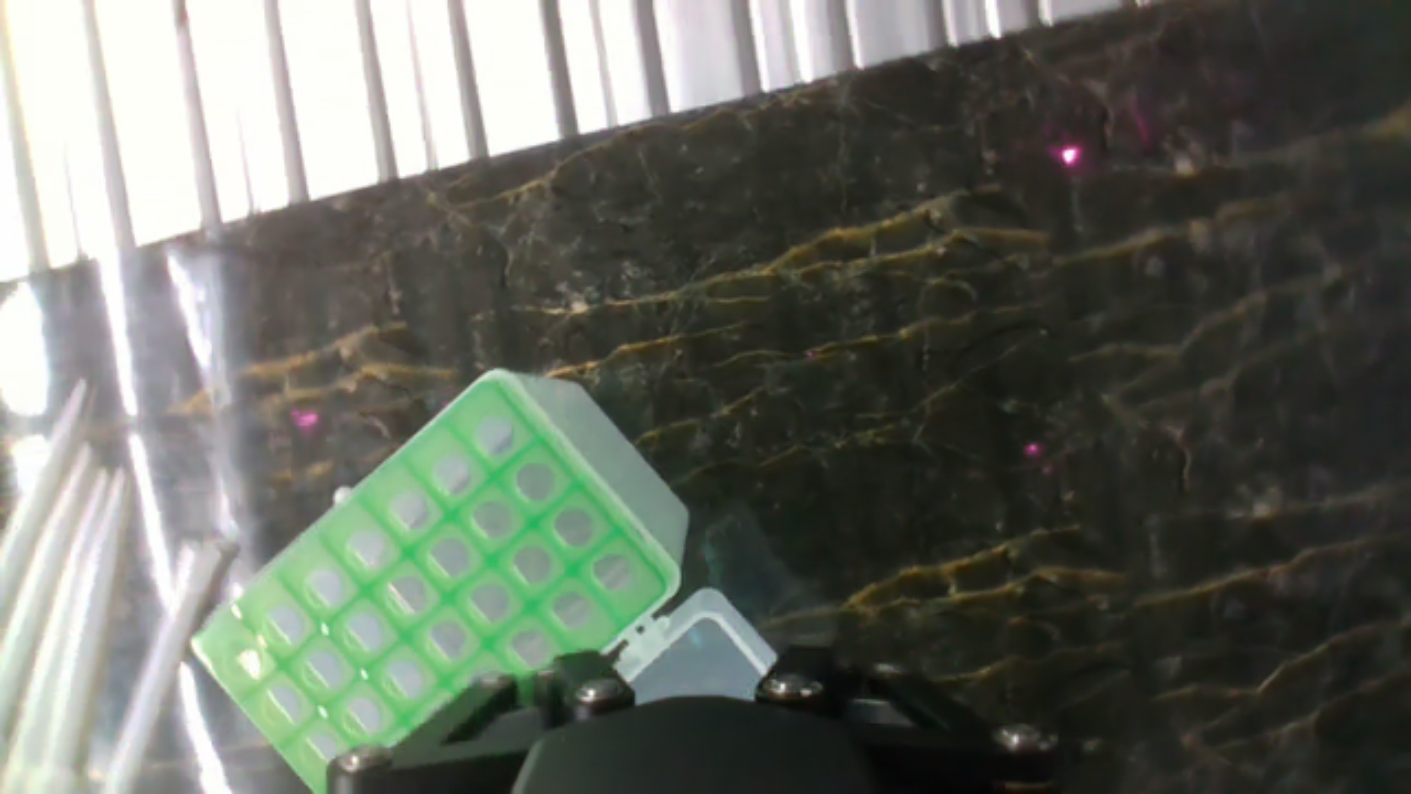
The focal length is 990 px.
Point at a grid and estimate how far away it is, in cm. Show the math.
Pixel: (472, 572)
Edge pixels: (276, 745), (586, 474)
Apparent span = √((586 - 276)² + (745 - 474)²) = 412 px
Real span ≈ 12.3 cm
Distance = focal length · real span / apparent span = 990 · 12.3 / 412 = 29.6 cm
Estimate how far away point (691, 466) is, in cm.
42.0
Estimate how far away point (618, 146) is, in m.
0.420
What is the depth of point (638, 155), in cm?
42.0
